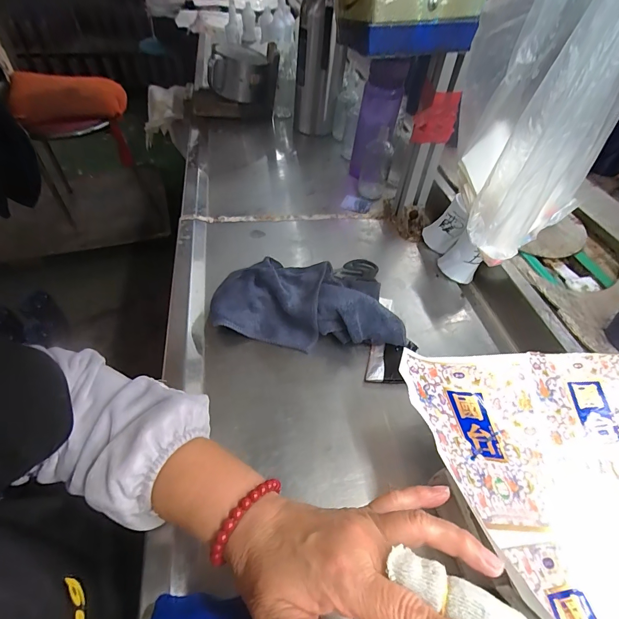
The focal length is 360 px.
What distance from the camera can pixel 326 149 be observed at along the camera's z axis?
843 mm

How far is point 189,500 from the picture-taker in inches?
9.41

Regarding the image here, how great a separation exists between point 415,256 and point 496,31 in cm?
33.2

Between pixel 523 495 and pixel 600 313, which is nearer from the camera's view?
pixel 523 495

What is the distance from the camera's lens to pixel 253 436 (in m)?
0.36

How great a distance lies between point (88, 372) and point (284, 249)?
0.36m

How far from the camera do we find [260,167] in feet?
2.76

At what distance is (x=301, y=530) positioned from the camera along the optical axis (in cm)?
21.4

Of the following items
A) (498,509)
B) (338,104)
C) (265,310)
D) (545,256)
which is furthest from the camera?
(338,104)

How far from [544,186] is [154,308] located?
1257 mm

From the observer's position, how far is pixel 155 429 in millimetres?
259

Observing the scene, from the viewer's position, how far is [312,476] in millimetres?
350

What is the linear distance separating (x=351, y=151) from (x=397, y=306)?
0.44m

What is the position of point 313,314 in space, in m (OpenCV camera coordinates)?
(0.005, 0.006, 0.434)

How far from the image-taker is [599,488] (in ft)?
1.03

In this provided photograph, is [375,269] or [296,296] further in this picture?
[375,269]

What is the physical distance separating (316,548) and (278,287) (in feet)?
0.97

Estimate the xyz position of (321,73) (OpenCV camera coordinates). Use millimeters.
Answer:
(26, -512, 778)

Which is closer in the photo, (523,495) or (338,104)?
(523,495)

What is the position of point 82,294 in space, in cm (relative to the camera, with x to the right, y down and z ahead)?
(-90.6, -6.1, 142.9)

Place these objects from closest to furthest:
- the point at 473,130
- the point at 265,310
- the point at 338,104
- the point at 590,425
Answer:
1. the point at 473,130
2. the point at 590,425
3. the point at 265,310
4. the point at 338,104

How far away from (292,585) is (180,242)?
470 millimetres

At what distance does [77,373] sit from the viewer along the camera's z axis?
0.947 ft
